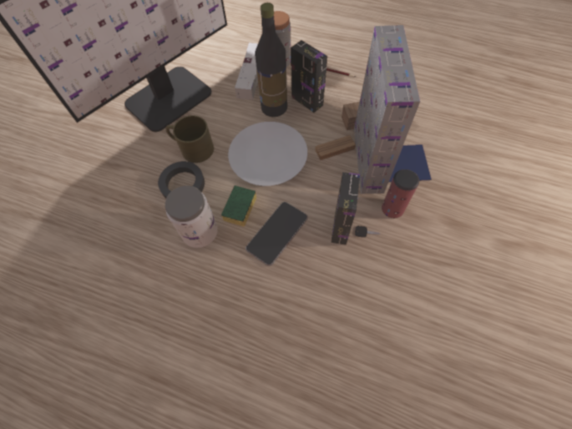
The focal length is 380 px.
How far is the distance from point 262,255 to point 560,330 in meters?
0.625

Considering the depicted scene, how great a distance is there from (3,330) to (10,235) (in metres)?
0.236

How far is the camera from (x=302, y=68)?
96.1 cm

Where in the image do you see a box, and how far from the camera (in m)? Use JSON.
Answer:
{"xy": [346, 208], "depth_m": 0.724}

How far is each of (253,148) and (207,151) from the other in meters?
0.121

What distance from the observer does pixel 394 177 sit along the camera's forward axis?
798 millimetres

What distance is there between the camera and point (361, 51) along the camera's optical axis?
3.846 feet

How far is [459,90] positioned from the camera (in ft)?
3.558

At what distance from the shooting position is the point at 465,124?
1.026m

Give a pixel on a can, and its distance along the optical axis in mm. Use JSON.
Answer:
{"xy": [400, 193], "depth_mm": 800}

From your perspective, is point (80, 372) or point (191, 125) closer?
point (80, 372)

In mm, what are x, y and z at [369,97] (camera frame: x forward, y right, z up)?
(815, 179, 252)

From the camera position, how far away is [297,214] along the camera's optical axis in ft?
2.964

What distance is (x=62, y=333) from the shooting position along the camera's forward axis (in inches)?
31.20

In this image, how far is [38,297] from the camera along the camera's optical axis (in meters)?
0.830

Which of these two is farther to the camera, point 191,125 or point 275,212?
point 191,125

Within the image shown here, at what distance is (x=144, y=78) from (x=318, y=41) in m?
0.557

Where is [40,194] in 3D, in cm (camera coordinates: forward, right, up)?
(95.9, -63.6, 5.4)
